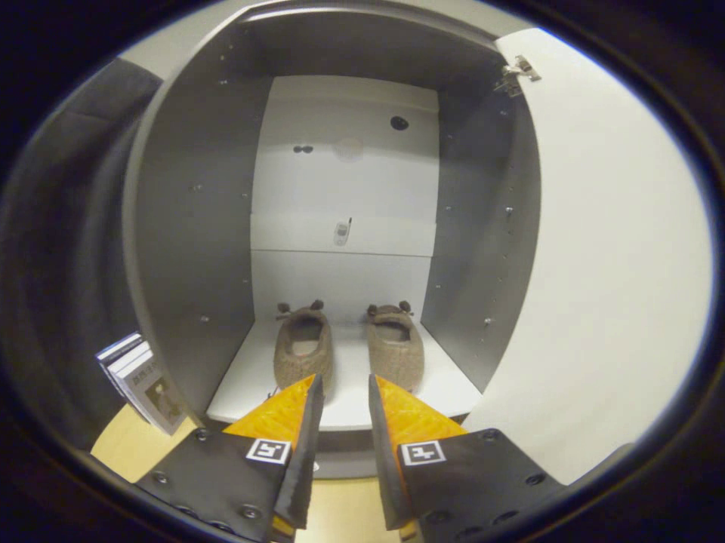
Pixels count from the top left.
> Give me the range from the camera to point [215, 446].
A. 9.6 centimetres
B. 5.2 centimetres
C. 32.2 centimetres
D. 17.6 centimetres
B.
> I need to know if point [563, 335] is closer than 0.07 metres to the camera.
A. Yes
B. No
B.
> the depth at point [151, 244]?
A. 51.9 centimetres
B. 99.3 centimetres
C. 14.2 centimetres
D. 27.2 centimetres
C.
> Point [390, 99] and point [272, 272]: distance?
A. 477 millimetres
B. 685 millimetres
A.
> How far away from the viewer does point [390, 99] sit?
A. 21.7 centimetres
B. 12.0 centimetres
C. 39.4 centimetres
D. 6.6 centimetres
C.
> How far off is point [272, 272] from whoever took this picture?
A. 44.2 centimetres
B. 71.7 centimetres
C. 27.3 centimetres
A.
